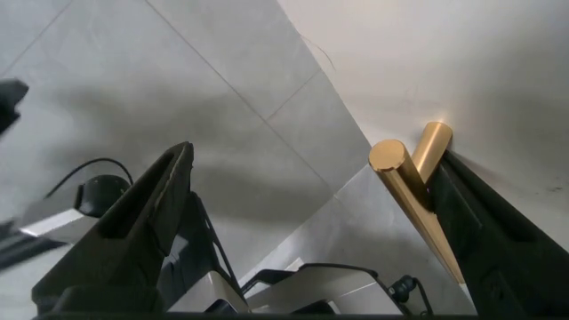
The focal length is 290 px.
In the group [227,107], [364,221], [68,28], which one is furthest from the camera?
[364,221]

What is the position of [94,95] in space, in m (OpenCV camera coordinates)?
(-0.336, -0.113, 0.514)

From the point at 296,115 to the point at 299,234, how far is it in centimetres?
42.0

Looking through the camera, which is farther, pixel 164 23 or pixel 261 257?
pixel 261 257

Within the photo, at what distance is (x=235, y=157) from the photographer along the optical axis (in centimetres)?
69.8

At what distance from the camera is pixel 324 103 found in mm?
700

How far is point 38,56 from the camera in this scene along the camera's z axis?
1.490 ft

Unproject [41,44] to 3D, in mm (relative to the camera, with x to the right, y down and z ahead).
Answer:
(-375, -178, 446)

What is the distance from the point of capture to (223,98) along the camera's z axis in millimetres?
602

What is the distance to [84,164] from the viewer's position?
57.5 cm

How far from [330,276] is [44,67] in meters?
0.62

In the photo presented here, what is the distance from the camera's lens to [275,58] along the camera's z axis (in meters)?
0.59

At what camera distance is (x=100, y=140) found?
1.841ft

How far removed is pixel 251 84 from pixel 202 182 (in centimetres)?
26.6

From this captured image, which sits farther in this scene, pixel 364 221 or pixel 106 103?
pixel 364 221

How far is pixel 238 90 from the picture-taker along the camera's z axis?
603 millimetres

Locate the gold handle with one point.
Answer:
[418, 192]

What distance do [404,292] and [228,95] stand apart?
494 mm
